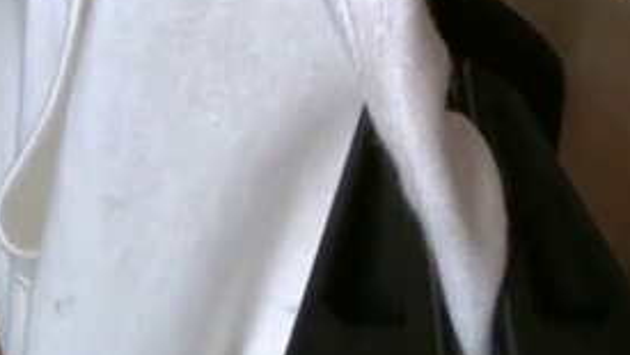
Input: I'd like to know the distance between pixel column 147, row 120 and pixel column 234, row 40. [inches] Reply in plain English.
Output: The segment joining pixel column 147, row 120 and pixel column 234, row 40 has a length of 1.3 inches.
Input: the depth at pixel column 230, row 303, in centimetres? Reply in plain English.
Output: The distance between the lens and pixel column 230, row 303 is 16.3 centimetres.
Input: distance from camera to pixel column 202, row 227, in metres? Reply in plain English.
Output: The estimated depth of pixel column 202, row 227 from the camera is 0.166 metres.
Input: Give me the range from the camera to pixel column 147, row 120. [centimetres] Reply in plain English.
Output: The distance from the camera to pixel column 147, row 120 is 17.4 centimetres.
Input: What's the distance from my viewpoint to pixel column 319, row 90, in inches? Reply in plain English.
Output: Pixel column 319, row 90 appears at a camera distance of 5.5 inches.
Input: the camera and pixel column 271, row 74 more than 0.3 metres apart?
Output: no
